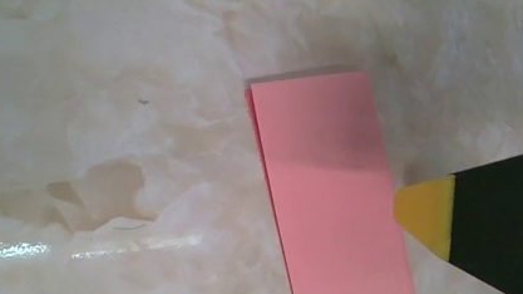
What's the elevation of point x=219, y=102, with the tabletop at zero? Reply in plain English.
It's 0.000 m up.
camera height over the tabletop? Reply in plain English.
It's 0.195 m up.
